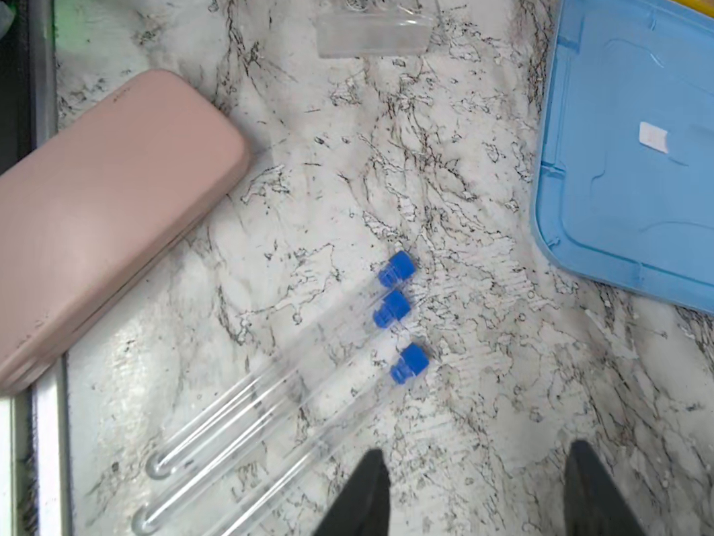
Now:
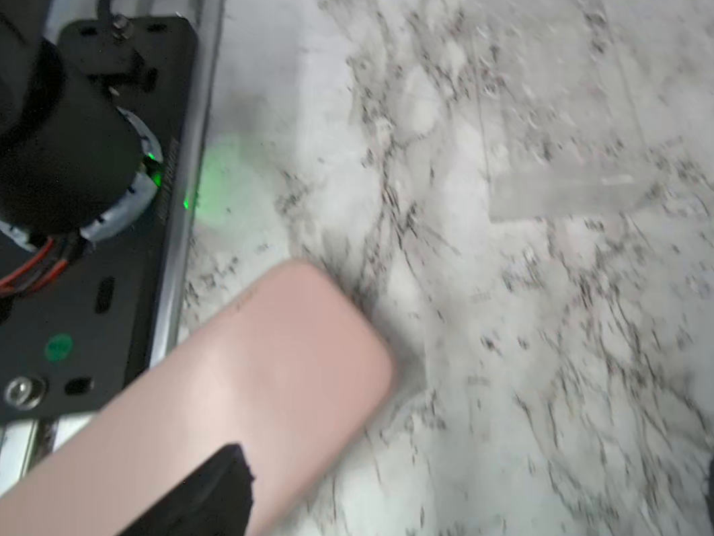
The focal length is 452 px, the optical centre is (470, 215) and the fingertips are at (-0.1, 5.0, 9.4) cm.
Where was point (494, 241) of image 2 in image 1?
[323, 72]
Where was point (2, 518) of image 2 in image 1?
out of view
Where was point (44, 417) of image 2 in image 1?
out of view
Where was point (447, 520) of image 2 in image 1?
[293, 246]
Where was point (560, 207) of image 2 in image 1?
[373, 48]
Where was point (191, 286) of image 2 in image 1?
[64, 100]
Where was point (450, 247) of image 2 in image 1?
[288, 76]
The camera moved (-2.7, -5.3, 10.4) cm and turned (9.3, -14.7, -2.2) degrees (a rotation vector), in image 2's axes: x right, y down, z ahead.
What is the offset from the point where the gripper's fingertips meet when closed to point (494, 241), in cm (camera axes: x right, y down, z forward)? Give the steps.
Same point in image 1: (323, 72)
Lens distortion: small, but non-square pixels can throw off triangulation
Depth ≈ 22.6 cm
Right of the camera = (x - centre x) · depth / focal length = (494 - 470) · 22.6 / 452 = 1.2 cm
Down from the camera = (y - centre y) · depth / focal length = (241 - 215) · 22.6 / 452 = 1.3 cm
From the fingertips = (right, down, depth) - fingertips = (1.2, 1.3, 22.6) - (-0.1, 5.0, 9.4) = (1.3, -3.7, 13.2) cm
Is that point where the fingertips would close? no
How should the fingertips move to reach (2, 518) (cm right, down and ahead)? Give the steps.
Same point in image 1: out of view, so can't triangulate
Depth ≈ 14.4 cm
Right of the camera ≈ -14.9 cm
Down from the camera ≈ 9.1 cm
From the fingertips = (right, down, depth) - fingertips = (-14.9, 9.1, 14.4) - (-0.1, 5.0, 9.4) = (-14.8, 4.1, 5.0) cm
Is that point where the fingertips would close? no
